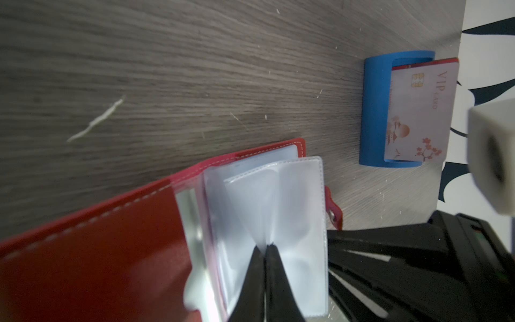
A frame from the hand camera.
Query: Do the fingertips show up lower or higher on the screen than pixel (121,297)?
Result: In the shot, the fingertips appear higher than pixel (121,297).
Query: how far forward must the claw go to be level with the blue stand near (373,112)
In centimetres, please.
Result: 12.2 centimetres in the pointing direction.
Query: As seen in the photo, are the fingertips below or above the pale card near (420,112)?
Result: In the photo, the fingertips are below the pale card near (420,112).
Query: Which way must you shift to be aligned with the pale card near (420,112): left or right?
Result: For the pale card near (420,112), it's right.
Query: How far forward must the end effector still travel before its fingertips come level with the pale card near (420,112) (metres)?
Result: Close to 0.111 metres.
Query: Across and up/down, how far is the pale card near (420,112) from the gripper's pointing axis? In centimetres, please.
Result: The alignment correction needed for the pale card near (420,112) in the gripper frame is 15.6 centimetres to the right and 4.6 centimetres up.
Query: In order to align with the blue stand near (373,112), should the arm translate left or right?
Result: Hmm, right.
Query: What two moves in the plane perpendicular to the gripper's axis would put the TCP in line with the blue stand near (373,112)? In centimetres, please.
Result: Move the gripper 11.7 centimetres to the right and 4.3 centimetres up.
